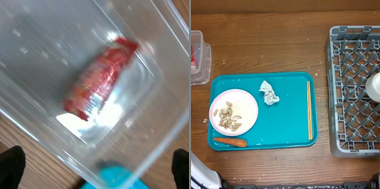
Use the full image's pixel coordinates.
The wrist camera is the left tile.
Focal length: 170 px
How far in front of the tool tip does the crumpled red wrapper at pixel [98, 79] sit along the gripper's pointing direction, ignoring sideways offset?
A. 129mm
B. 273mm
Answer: A
